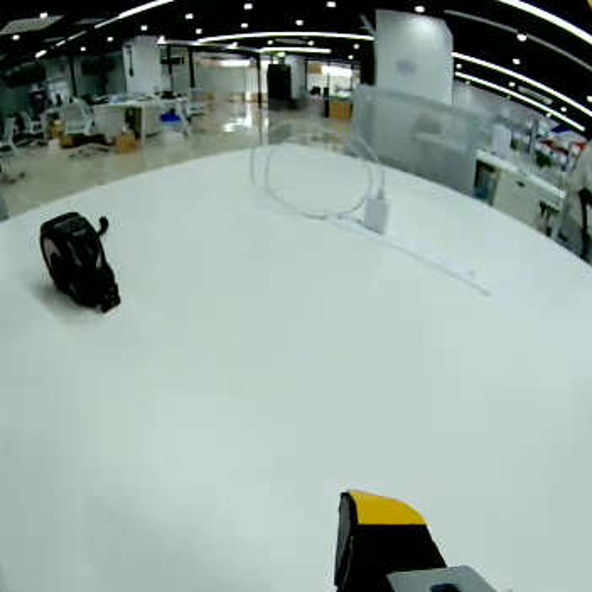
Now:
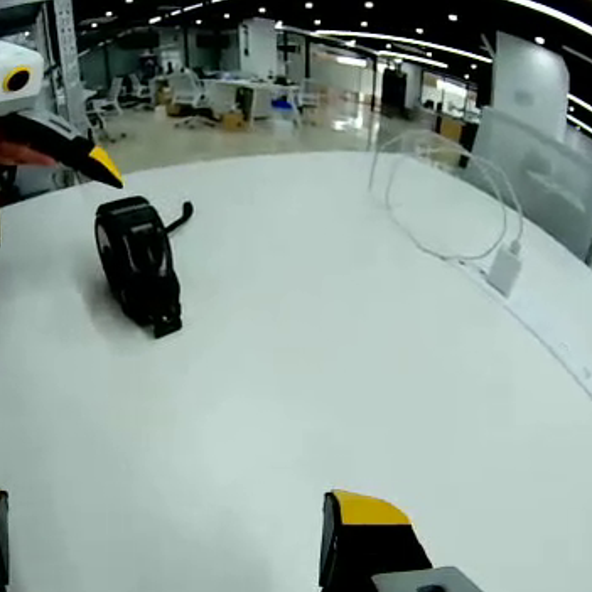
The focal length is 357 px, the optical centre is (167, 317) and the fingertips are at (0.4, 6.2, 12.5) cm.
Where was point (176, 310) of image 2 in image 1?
[114, 289]
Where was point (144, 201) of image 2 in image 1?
[76, 215]
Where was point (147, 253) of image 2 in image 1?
[87, 250]
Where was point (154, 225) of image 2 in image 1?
[88, 229]
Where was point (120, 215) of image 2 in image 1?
[61, 226]
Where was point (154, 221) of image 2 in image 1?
[87, 227]
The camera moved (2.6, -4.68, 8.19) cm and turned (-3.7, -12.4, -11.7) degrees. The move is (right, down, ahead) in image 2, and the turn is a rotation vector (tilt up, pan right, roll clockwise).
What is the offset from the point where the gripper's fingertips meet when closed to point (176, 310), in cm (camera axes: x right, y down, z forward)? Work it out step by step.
In image 1: (114, 289)
Lens distortion: small
Without the rotation = (114, 289) rotated by (3.7, 12.4, 11.7) degrees = (200, 264)
Parallax in y = 264 - 310 = -46 px
Pixels from centre = 264 - 317 = -53 px
Depth = (focal length · move down - pixels from centre · move ahead) / parallax = (357 · (-4.68) - (-53) · 8.19) / (-46) = (-1670.76 - (-434.07)) / (-46) = -1236.69 / (-46) = 26.9 cm
Right of the camera = (x - centre x) · depth / focal length = (176 - 167) · 26.9 / 357 = 0.7 cm
Down from the camera = (y - centre y) · depth / focal length = (310 - 317) · 26.9 / 357 = -0.5 cm
From the fingertips = (right, down, depth) - fingertips = (0.7, -0.5, 26.9) - (0.4, 6.2, 12.5) = (0.3, -6.7, 14.4) cm
Would closing now pinch that exact spot? no
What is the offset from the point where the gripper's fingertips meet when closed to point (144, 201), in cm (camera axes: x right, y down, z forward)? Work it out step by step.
In image 1: (76, 215)
Lens distortion: too large to triangulate
Depth ≈ 28.0 cm
Right of the camera ≈ -1.9 cm
Down from the camera ≈ -9.4 cm
From the fingertips = (right, down, depth) - fingertips = (-1.9, -9.4, 28.0) - (0.4, 6.2, 12.5) = (-2.3, -15.6, 15.5) cm
Would closing now pinch that exact spot? no
